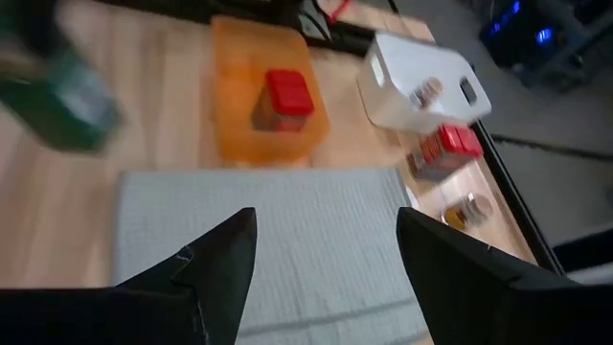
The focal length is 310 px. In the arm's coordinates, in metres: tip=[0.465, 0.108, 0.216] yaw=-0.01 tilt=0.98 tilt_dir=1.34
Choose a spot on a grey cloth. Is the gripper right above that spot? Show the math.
Grey cloth: at (332, 296)
Where the gripper would land: (240, 319)
Error right in the image ~ 0.095 m
Error up in the image ~ 0.027 m
Image right, in the arm's axes = (cos(yaw), sin(yaw)) = (cos(-0.01), sin(-0.01)) = (1.000, -0.010)
Image up, in the arm's axes = (-sin(yaw), cos(yaw)) = (0.010, 1.000)
Move = error right * image right + error up * image up = 0.095 * (1.000, -0.010) + 0.027 * (0.010, 1.000) = (0.095, 0.026) m
Target = tip + move = (0.465, 0.108) + (0.095, 0.026) = (0.560, 0.134) m
Length of the move = sqrt(0.095**2 + 0.026**2) = 0.098 m
Lined up (within 0.02 m)? 0.098 >= 0.02, so no
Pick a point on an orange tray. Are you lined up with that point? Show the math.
Orange tray: at (256, 47)
Where the gripper would land: (240, 319)
Error right in the image ~ -0.023 m (as if seen from straight overhead; perspective puts the point's pixel right of the landing spot)
Error up in the image ~ 0.362 m
Image right, in the arm's axes = (cos(yaw), sin(yaw)) = (cos(-0.01), sin(-0.01)) = (1.000, -0.010)
Image up, in the arm's axes = (-sin(yaw), cos(yaw)) = (0.010, 1.000)
Move = error right * image right + error up * image up = -0.023 * (1.000, -0.010) + 0.362 * (0.010, 1.000) = (-0.019, 0.362) m
Target = tip + move = (0.465, 0.108) + (-0.019, 0.362) = (0.446, 0.470) m
Length of the move = sqrt((-0.019)**2 + 0.362**2) = 0.362 m
Lined up (within 0.02 m)? 0.362 >= 0.02, so no
